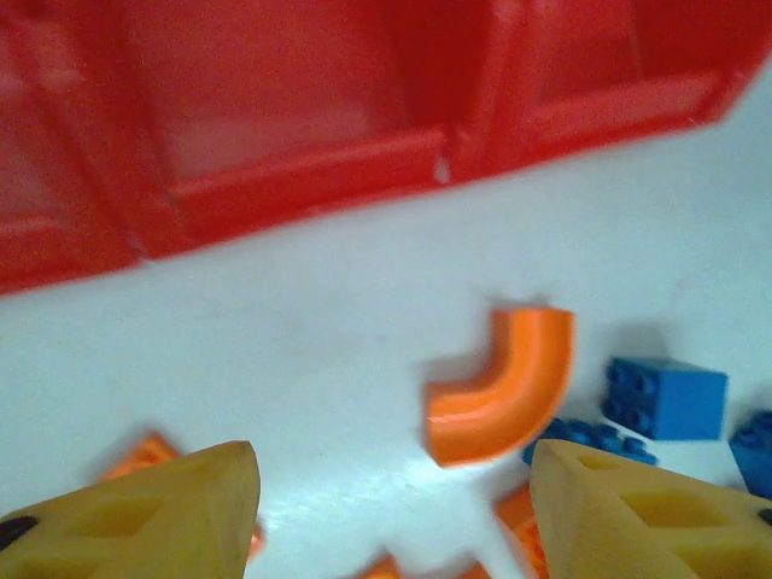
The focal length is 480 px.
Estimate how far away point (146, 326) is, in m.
0.180
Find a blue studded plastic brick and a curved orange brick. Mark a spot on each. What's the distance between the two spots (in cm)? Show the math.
Blue studded plastic brick: at (666, 398), depth ≈ 20.8 cm
Curved orange brick: at (480, 416), depth ≈ 20.8 cm
Difference in the image plane ≈ 8.3 cm
Depth difference = 20.8 − 20.8 = 0.0 cm
Total distance = √(difference in the image plane² + depth difference²) = √(8.3² + 0.0²) = 8.3 cm
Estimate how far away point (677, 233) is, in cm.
24.1
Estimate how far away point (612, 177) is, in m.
0.229
